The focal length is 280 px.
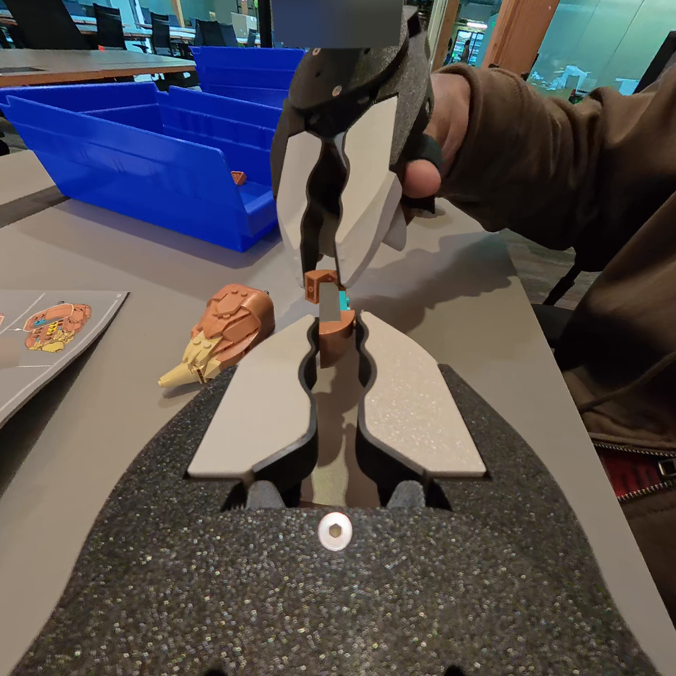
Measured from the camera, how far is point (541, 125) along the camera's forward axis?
9.33 inches

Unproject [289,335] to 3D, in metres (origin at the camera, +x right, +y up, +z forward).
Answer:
(-0.018, 0.001, 0.109)

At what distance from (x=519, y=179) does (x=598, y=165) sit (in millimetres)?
80

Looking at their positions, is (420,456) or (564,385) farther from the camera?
(564,385)

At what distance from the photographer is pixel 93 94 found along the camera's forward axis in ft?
1.19

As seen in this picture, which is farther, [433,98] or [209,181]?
[209,181]

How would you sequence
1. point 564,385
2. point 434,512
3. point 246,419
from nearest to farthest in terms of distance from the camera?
point 434,512 < point 246,419 < point 564,385

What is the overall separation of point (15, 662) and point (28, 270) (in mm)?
287

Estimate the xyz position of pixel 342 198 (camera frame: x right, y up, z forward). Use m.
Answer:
(0.002, 0.069, 0.140)

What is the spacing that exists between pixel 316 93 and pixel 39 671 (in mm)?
220

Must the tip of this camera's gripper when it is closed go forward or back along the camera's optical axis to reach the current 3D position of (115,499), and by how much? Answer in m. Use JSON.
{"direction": "back", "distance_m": 0.086}

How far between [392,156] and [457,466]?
13.1 cm

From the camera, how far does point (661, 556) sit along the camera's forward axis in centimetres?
16.8

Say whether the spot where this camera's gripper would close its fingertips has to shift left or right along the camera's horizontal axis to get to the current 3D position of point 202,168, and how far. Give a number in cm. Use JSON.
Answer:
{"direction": "left", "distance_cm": 11.9}

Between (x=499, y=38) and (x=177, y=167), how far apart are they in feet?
5.31

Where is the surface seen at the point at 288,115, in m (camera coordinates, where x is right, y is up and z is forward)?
(-0.030, 0.136, 0.174)

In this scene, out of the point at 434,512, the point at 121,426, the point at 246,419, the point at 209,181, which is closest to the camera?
the point at 434,512

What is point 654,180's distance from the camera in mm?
235

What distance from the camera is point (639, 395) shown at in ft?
0.68

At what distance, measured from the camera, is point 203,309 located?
0.25m

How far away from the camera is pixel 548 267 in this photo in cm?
203.3

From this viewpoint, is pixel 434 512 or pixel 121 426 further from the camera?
pixel 121 426

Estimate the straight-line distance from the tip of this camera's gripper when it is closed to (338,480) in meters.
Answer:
0.09

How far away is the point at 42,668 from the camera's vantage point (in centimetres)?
3.9

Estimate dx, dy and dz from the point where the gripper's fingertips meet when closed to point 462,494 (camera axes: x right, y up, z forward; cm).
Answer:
(2.7, -4.2, -8.5)

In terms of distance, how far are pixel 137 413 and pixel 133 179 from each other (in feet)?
0.84

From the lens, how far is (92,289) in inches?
9.89
